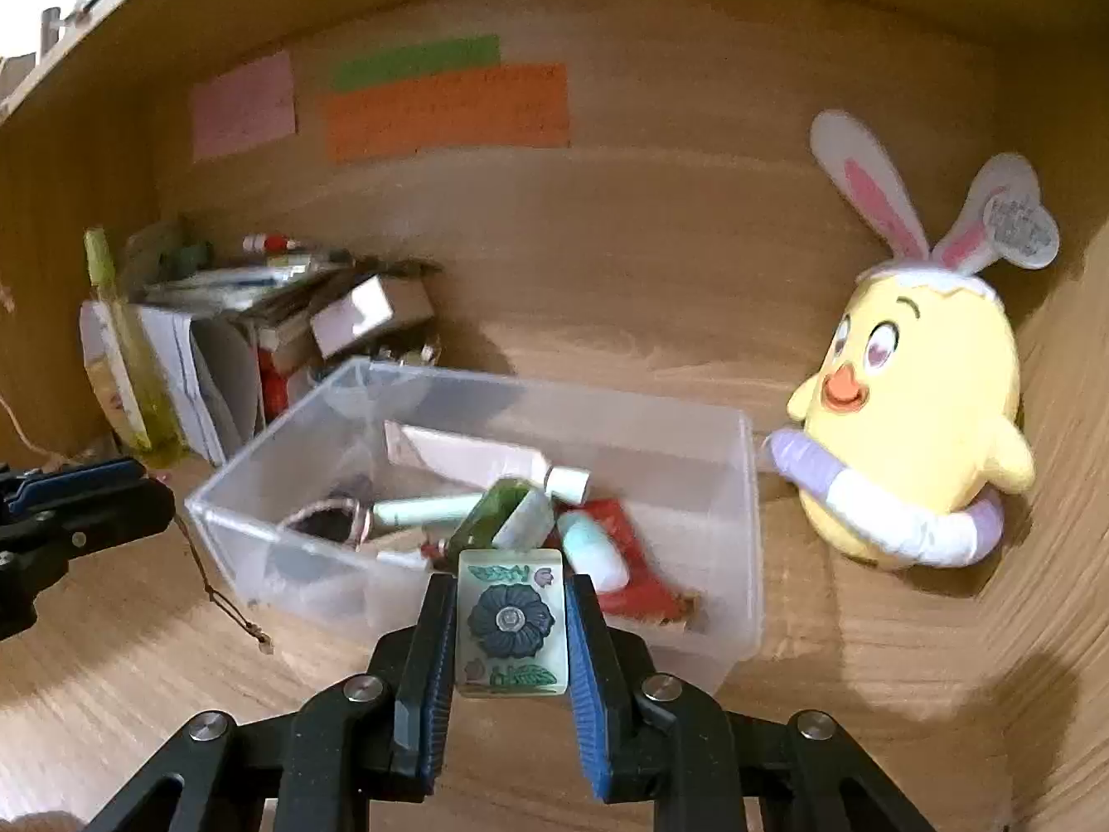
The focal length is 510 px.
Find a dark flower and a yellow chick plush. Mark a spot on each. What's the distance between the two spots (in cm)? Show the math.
Dark flower: pixel (511, 620), depth ≈ 11.1 cm
Yellow chick plush: pixel (908, 411), depth ≈ 19.2 cm
Difference across the image ≈ 20.5 cm
Depth difference = 19.2 − 11.1 = 8.1 cm
Straight-line distance = √(difference across the image² + depth difference²) = √(20.5² + 8.1²) = 22.0 cm
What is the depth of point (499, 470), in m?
0.327
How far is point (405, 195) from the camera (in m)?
0.365
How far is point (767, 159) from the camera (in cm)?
26.2
